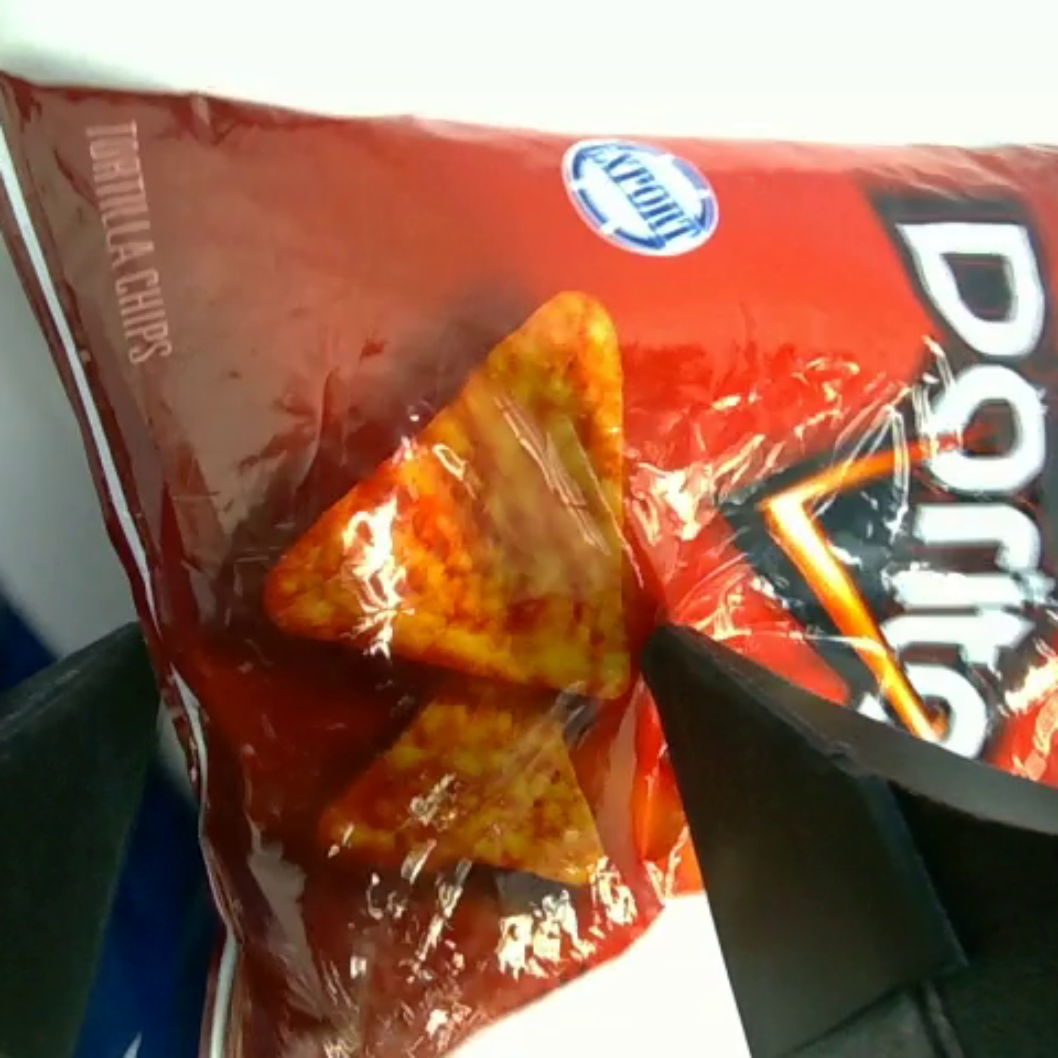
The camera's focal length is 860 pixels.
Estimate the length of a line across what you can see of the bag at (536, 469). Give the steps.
Physical size ≈ 14.1 cm
Endpoints: (536, 133), (536, 997)
Size in pixels = 997 − 133 = 864 px
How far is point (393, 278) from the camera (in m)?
0.12
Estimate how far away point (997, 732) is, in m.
0.16
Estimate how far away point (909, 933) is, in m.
0.07
